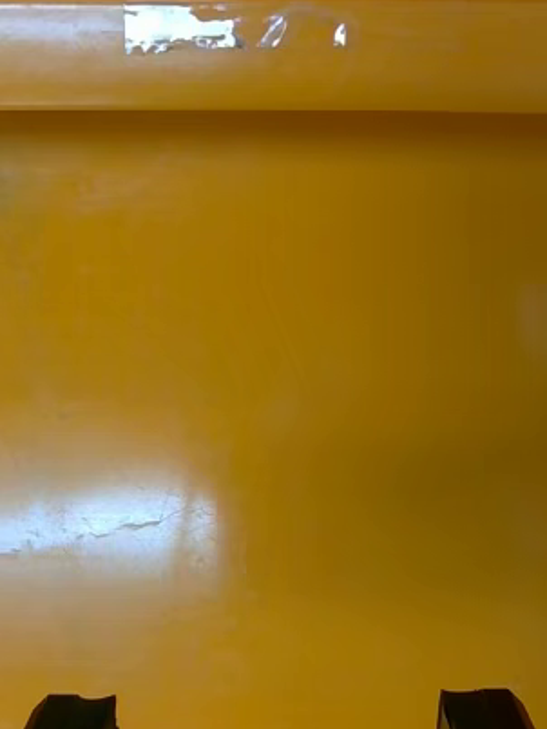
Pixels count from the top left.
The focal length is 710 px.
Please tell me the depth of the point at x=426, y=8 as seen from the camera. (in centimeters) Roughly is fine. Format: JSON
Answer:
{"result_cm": 10}
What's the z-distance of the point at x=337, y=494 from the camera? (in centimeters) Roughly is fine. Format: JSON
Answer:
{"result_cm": 21}
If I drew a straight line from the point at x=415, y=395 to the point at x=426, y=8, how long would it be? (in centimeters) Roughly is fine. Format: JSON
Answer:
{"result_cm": 11}
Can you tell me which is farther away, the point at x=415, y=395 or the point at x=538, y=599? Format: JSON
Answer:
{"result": "point at x=538, y=599"}
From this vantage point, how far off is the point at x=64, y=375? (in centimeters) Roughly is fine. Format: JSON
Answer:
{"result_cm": 20}
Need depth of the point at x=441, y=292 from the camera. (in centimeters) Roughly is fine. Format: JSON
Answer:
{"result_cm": 18}
